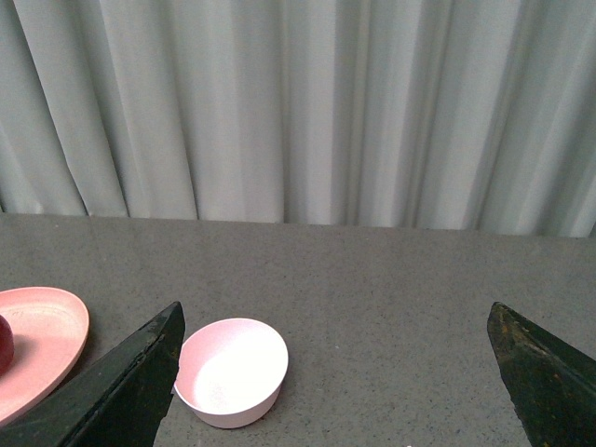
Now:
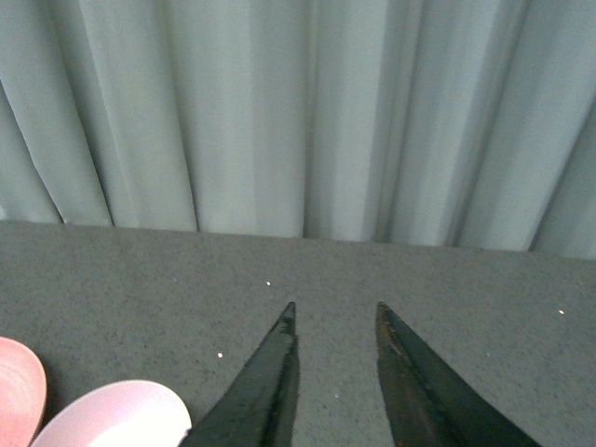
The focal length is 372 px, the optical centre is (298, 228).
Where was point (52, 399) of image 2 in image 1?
[91, 328]
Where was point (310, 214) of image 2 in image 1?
[289, 204]
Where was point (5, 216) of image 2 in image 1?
[41, 210]
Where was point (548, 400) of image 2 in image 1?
[455, 326]
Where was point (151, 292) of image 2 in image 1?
[161, 262]
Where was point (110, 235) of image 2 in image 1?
[127, 223]
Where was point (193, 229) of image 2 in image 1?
[194, 218]
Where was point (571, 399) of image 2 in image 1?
[472, 325]
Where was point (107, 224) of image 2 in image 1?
[124, 216]
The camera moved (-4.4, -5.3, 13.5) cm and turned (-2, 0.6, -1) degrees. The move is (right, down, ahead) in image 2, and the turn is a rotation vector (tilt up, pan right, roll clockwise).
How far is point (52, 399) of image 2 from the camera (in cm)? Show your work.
Same point in image 1: (91, 328)
Lens distortion: small
With the camera's turn undone = (91, 328) rotated by (2, -0.6, 1) degrees = (86, 311)
Shift in y = 311 - 399 = -88 px
Pixels from centre = 311 - 228 = 83 px
Depth = (focal length * move down - pixels from centre * move ahead) / shift = (372 * (-5.3) - 83 * 13.5) / (-88) = (-1971.6 - 1120.5) / (-88) = -3092.1 / (-88) = 35.1 cm
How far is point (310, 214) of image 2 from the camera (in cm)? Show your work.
Same point in image 1: (289, 204)
Lens distortion: small
With the camera's turn undone = (289, 204) rotated by (2, -0.6, 1) degrees = (286, 191)
Shift in x = 286 - 310 = -24 px
Pixels from centre = 286 - 298 = -12 px
Depth = (focal length * move right - pixels from centre * move ahead) / shift = (372 * (-4.4) - (-12) * 13.5) / (-24) = (-1636.8 - (-162)) / (-24) = -1474.8 / (-24) = 61.4 cm
